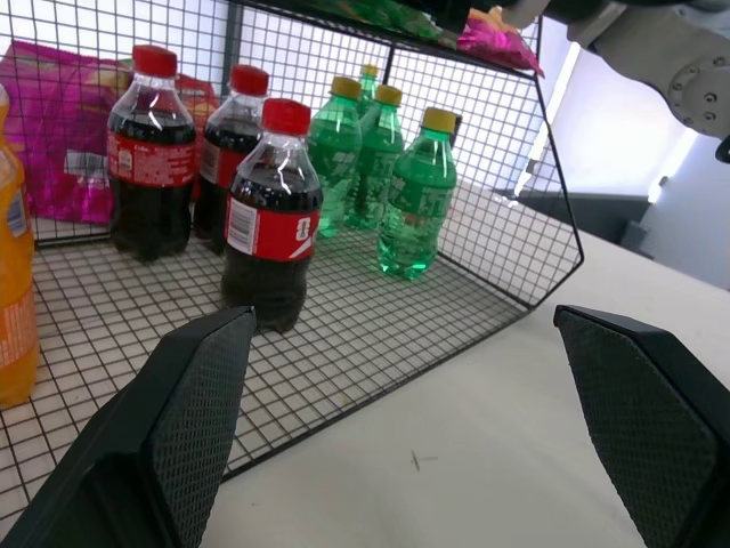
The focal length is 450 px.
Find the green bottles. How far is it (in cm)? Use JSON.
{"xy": [416, 191], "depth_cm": 39.7}
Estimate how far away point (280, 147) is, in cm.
27.1
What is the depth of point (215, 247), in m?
0.399
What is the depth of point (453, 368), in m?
0.334
